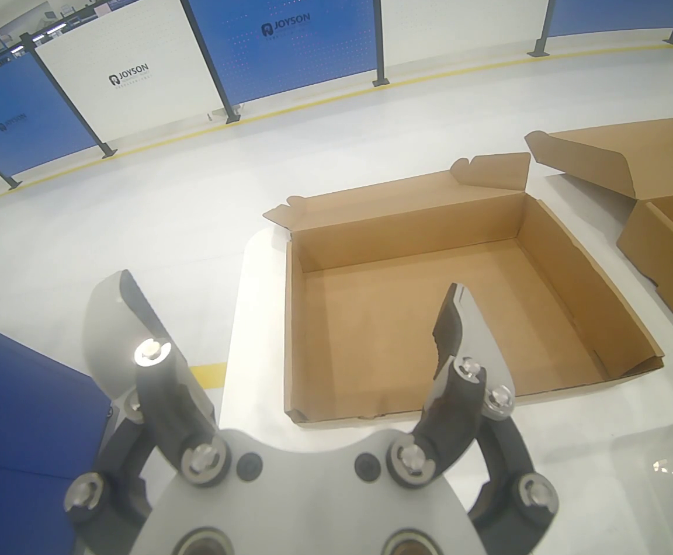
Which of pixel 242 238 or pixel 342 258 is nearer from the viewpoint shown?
pixel 342 258

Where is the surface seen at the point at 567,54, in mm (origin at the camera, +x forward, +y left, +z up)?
(2576, -2231, 2137)

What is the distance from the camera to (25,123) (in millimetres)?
2438

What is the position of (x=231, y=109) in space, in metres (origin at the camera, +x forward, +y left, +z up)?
(2.685, 1.066, 1.709)

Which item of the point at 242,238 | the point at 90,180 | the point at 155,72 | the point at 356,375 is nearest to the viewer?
the point at 356,375

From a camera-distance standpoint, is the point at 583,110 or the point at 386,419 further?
the point at 583,110

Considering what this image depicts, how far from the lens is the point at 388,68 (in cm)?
262.6

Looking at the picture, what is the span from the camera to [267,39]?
2253 millimetres

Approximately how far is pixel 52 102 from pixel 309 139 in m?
2.73

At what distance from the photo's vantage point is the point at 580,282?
30.4 centimetres

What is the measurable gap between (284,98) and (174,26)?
1104 mm

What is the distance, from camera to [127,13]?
1948mm

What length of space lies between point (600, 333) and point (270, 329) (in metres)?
0.36

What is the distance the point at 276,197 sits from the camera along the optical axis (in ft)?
5.98

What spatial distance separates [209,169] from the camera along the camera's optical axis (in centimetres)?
222.2

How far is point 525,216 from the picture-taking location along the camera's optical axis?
1.233 ft

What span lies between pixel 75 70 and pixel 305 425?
371.6cm

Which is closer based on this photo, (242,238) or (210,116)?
(242,238)

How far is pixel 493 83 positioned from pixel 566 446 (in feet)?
9.73

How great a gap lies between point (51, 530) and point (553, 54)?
4.60 metres

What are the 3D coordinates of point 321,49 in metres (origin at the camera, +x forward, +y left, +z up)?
(2.373, 0.130, 2.020)

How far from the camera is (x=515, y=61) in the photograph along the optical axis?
8.531 ft

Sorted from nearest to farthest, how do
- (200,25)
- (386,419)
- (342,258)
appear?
1. (386,419)
2. (342,258)
3. (200,25)
